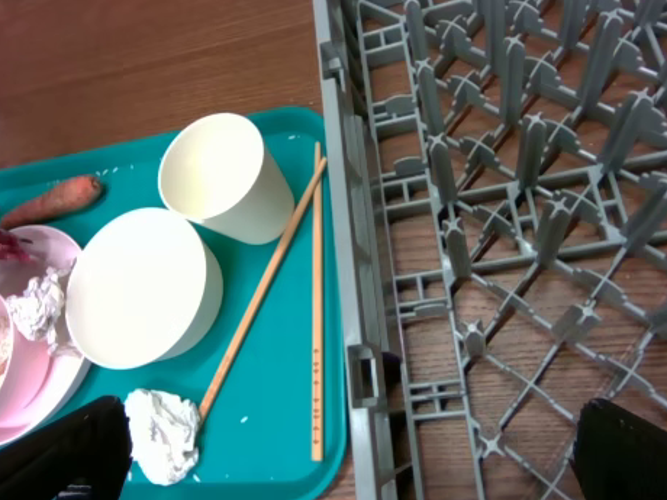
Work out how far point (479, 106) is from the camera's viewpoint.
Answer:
Approx. 341 millimetres.
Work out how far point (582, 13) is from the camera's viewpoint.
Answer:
Approx. 315 millimetres.
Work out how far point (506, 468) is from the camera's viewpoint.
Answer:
Approx. 273 millimetres.
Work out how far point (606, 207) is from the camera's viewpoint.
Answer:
Approx. 291 millimetres.
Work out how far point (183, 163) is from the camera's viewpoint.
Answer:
Approx. 331 millimetres.
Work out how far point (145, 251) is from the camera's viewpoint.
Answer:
Approx. 387 millimetres.
